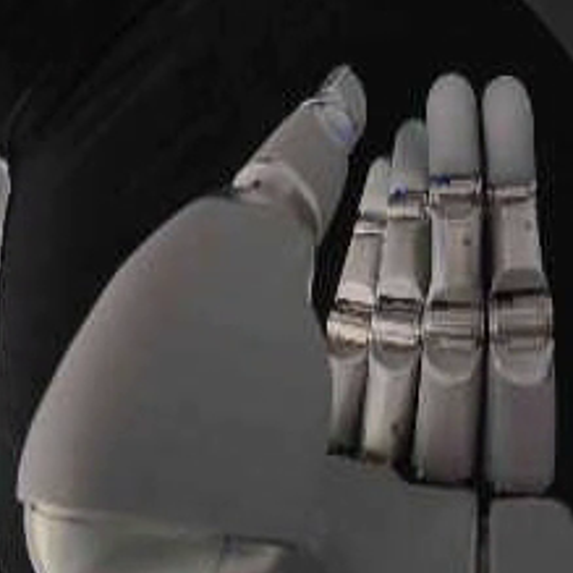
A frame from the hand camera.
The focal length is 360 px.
Depth of pixel [61, 289] from the viewer?
about 102.4 cm
What's the 3D distance pixel [32, 74] to pixel [210, 74]?
about 91.8 cm
Tell me the distance between the camera and pixel [215, 51].
about 90.9 cm
From this vantage point, how far off is pixel [32, 74]?
about 114.4 cm
How far does pixel [215, 51] sit from pixel [255, 87]?
about 20.7 cm
